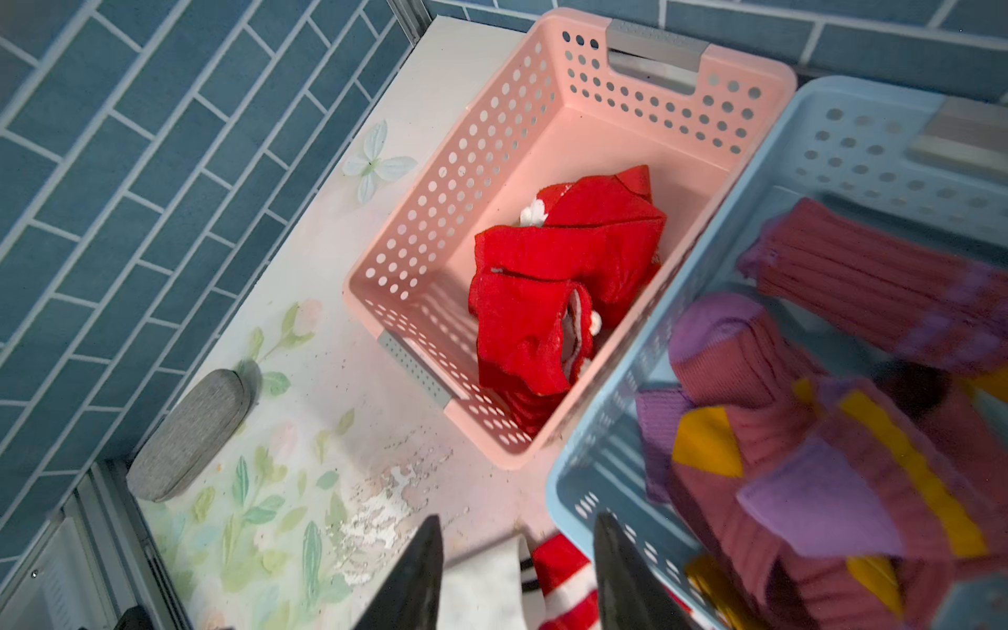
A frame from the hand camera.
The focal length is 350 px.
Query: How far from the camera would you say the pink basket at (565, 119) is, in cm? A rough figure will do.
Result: 37 centimeters
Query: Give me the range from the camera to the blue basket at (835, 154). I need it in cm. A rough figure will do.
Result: 23 centimeters
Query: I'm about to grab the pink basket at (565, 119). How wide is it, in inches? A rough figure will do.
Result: 12 inches
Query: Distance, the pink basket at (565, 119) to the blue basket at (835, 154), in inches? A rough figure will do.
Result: 9 inches
